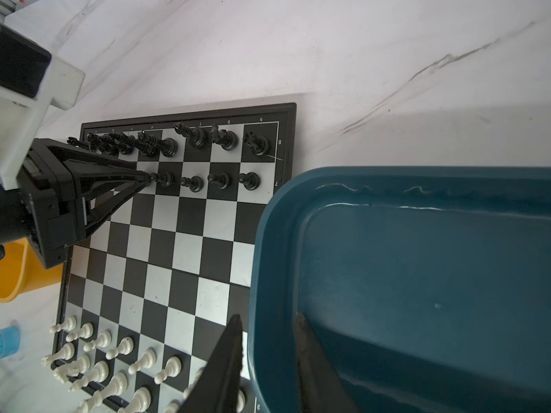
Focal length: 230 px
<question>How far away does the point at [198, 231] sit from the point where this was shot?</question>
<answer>0.233 metres</answer>
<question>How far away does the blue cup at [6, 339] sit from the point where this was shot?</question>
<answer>0.367 metres</answer>
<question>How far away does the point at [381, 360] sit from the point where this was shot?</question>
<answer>0.188 metres</answer>
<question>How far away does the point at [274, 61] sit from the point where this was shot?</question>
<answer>0.235 metres</answer>
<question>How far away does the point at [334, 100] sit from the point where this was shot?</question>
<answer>0.212 metres</answer>
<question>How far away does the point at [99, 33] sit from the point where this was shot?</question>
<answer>0.345 metres</answer>
